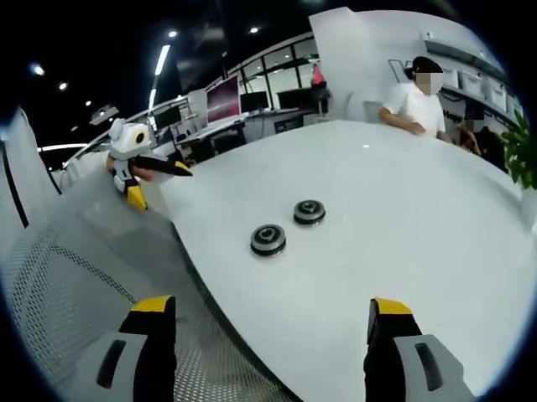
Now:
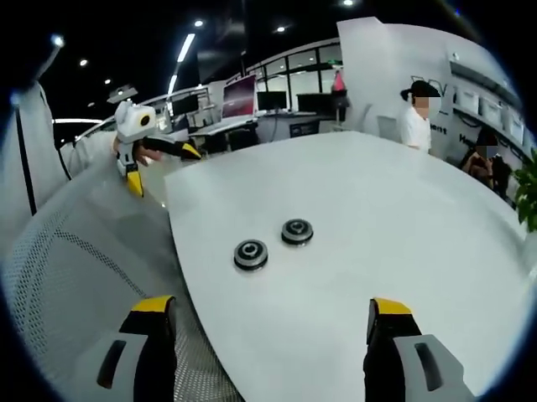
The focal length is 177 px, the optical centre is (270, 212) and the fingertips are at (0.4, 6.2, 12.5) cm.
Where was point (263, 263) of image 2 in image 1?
[281, 246]
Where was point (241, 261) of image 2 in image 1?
[258, 247]
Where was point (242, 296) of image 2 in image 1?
[265, 282]
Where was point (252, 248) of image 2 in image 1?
[269, 232]
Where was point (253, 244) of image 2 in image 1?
[270, 228]
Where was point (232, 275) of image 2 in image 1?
[251, 262]
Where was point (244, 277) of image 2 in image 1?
[264, 263]
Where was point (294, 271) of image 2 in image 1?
[314, 249]
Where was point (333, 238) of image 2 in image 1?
[344, 214]
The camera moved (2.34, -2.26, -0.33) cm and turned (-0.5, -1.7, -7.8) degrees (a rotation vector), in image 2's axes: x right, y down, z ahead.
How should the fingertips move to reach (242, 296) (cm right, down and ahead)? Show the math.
In image 1: (265, 282)
Lens distortion: too large to triangulate
Depth by eye ≈ 18.0 cm
Right of the camera ≈ -3.2 cm
Down from the camera ≈ 9.4 cm
From the fingertips = (right, down, depth) - fingertips = (-3.2, 9.4, 18.0) - (0.4, 6.2, 12.5) = (-3.6, 3.2, 5.5) cm
Between the fingers? no
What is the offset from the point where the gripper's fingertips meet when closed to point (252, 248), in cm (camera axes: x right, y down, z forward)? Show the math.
In image 1: (269, 232)
Lens distortion: small
Without the rotation = (269, 232) rotated by (0.5, 1.7, 7.8) degrees = (272, 230)
Parallax in x = 272 - 252 = 20 px
Pixels from centre = 272 - 270 = 2 px
Depth = (focal length · move right - pixels from centre · move ahead) / parallax = (177 · 2.34 - 2 · (-0.33)) / 20 = (414.18 - (-0.66)) / 20 = 414.84 / 20 = 20.7 cm
Right of the camera = (x - centre x) · depth / focal length = (252 - 270) · 20.7 / 177 = -2.1 cm
Down from the camera = (y - centre y) · depth / focal length = (248 - 212) · 20.7 / 177 = 4.2 cm
From the fingertips = (right, down, depth) - fingertips = (-2.1, 4.2, 20.7) - (0.4, 6.2, 12.5) = (-2.5, -2.0, 8.2) cm
Between the fingers? no
